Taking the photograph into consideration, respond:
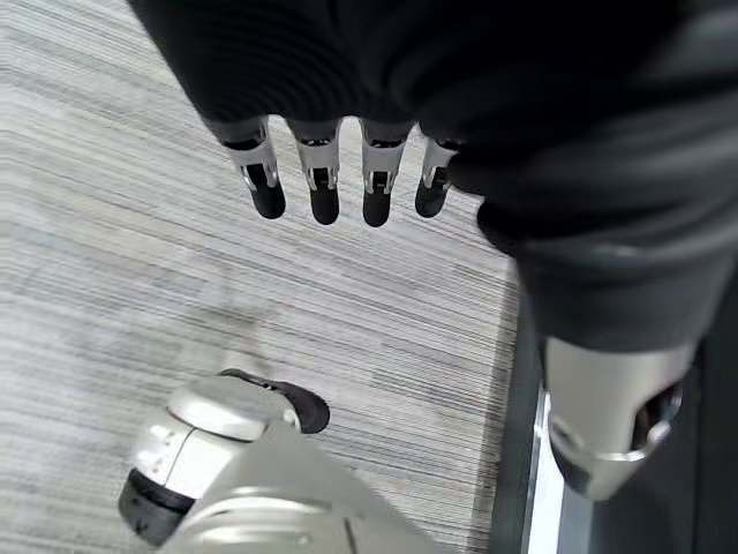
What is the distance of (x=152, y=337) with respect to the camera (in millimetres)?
536

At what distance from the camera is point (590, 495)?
10.5 centimetres

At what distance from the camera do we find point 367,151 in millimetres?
139

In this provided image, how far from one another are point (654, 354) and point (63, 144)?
2.458 ft

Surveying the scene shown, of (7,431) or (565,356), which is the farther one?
(7,431)

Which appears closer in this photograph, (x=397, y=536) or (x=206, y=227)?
(x=397, y=536)

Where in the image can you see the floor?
(137, 290)

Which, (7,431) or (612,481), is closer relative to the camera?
(612,481)

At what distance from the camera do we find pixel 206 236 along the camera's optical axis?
0.58 meters

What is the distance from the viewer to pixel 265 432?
9.00 inches

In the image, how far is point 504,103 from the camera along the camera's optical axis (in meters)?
0.05

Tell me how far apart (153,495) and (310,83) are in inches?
10.43

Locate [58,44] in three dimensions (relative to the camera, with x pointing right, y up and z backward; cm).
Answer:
(-50.9, 40.4, -56.3)

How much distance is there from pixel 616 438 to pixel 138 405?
0.60 m

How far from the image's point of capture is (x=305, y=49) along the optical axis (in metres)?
0.06

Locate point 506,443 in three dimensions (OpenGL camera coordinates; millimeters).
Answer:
(231, -261, -642)

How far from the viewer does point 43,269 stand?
0.51 m

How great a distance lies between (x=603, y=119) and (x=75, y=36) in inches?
33.14
